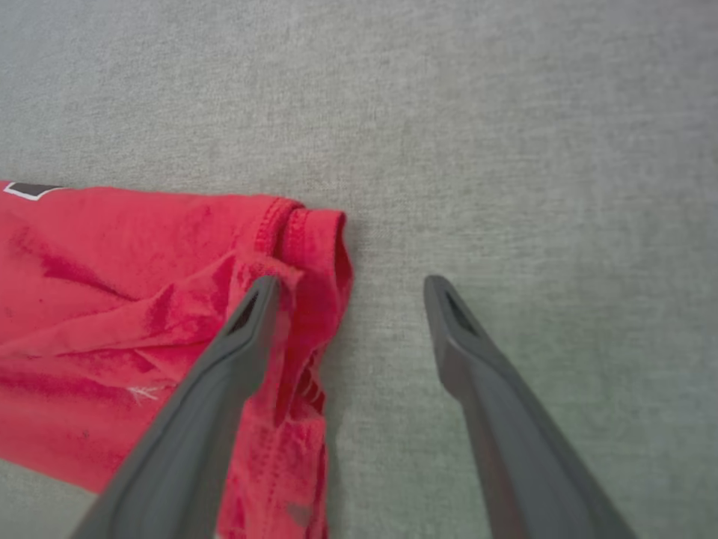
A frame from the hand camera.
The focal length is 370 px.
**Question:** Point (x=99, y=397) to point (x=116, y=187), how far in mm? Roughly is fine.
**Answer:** 96 millimetres

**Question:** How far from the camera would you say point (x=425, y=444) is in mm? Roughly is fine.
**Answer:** 118 millimetres

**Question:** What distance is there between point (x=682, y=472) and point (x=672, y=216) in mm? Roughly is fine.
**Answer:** 73 millimetres

